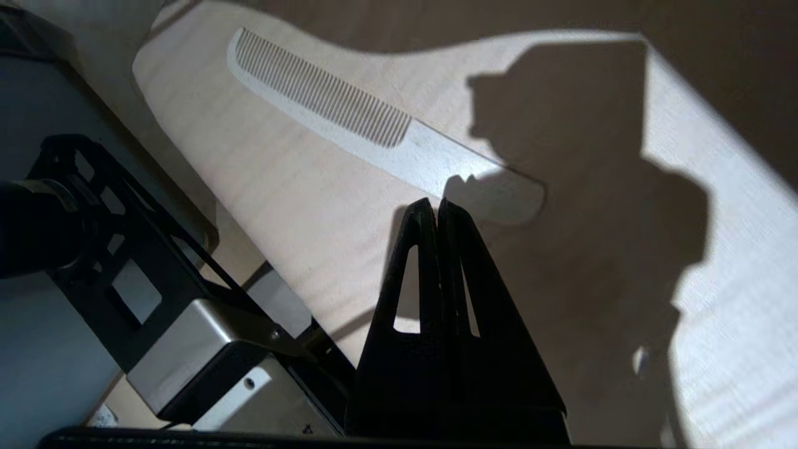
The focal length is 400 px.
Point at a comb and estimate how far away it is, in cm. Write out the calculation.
Position in the image: (375, 131)
Edge pixels: (366, 161), (394, 107)
Apparent size = √((394 − 366)² + (161 − 107)²) = 61 px
Actual size ≈ 2.7 cm
Depth = focal length × actual size / apparent size = 400 × 2.7 / 61 = 17.7 cm
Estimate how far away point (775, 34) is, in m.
0.126
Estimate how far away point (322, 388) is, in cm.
38.6
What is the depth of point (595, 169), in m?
0.151
